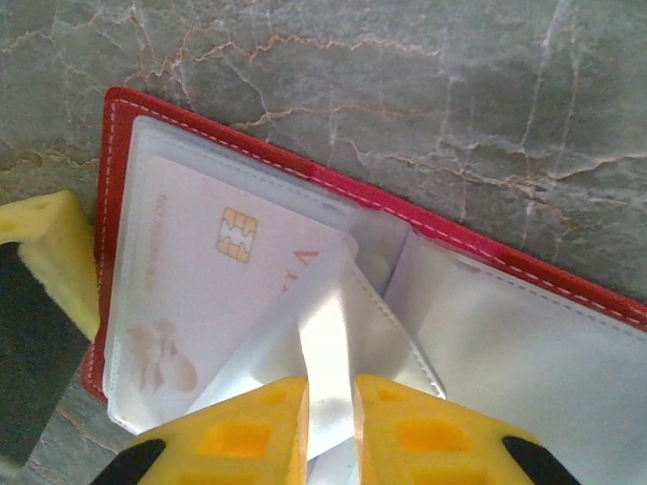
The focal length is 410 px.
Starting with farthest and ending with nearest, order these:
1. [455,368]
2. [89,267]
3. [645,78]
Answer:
[89,267] → [455,368] → [645,78]

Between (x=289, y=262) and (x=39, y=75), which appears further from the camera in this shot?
(x=39, y=75)

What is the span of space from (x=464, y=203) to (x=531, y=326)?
2.8 cm

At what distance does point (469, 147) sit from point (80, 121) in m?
0.108

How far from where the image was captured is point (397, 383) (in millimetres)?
84

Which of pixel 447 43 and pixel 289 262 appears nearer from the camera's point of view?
pixel 447 43

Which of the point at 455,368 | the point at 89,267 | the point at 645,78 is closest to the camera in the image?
the point at 645,78

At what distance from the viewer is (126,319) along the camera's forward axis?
0.413ft

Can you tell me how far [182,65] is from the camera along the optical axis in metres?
0.100

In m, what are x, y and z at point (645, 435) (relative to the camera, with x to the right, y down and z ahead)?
(0.063, 0.037, 0.079)

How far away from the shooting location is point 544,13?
6.8cm

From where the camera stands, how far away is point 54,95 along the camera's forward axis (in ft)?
0.395

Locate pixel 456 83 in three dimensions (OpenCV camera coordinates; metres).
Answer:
(0.025, -0.030, 0.077)

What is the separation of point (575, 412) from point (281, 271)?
0.069m

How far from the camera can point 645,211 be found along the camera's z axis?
0.230 ft

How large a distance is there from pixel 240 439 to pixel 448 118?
0.232 feet

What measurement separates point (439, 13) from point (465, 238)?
43 millimetres

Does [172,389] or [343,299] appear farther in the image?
[172,389]

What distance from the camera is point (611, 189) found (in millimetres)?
71

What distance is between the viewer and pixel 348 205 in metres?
0.090

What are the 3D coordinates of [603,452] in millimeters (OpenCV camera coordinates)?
(57, 43, 82)

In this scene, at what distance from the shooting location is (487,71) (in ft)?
0.243
